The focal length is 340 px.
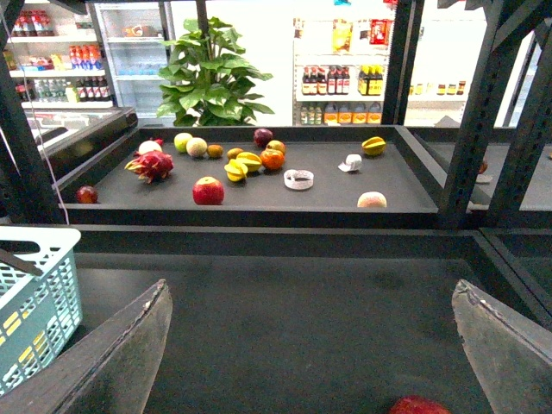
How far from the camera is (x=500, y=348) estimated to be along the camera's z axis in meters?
0.08

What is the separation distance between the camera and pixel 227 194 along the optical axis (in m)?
1.10

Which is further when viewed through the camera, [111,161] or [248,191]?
[111,161]

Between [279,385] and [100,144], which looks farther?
[100,144]

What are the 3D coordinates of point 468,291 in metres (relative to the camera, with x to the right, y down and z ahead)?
(0.052, 0.022, 0.092)

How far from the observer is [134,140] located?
145.7cm

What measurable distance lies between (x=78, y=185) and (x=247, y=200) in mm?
539

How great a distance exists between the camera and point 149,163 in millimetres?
1161

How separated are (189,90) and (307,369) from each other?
2.04 m

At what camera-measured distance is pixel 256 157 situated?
1221mm

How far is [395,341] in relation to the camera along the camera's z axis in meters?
0.61

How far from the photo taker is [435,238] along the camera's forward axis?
2.572 ft

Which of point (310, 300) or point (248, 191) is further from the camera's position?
point (248, 191)

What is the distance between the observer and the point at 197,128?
1.52 metres

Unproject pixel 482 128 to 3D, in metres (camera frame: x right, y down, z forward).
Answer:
(0.416, -0.167, 0.687)

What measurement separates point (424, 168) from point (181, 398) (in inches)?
37.55

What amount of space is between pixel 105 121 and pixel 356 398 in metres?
1.31

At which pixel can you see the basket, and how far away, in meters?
(34, 302), 0.512 meters
